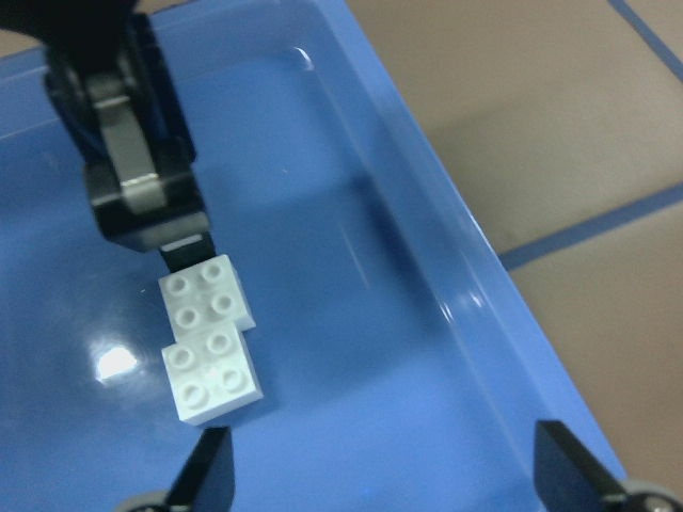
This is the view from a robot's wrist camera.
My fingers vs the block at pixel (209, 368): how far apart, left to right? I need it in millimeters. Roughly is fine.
67 mm left
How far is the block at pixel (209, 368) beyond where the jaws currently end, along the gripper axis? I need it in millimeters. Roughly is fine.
Approx. 46 mm
